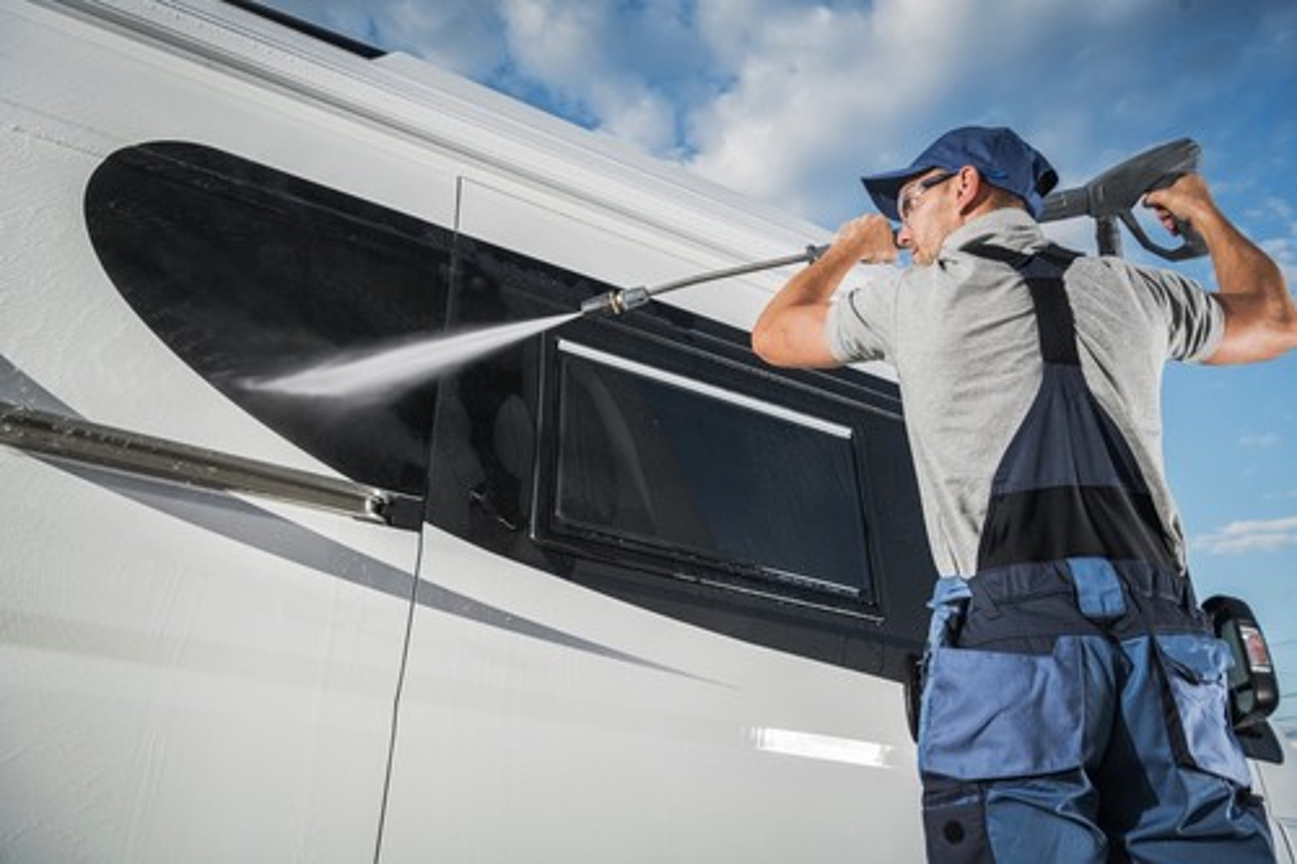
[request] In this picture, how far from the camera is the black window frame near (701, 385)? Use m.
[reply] 2.11 m
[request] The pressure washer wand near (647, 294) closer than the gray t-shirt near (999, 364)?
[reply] no
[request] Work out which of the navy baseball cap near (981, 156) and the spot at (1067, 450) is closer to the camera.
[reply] the spot at (1067, 450)
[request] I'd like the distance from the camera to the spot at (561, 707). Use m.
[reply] 1.70 m
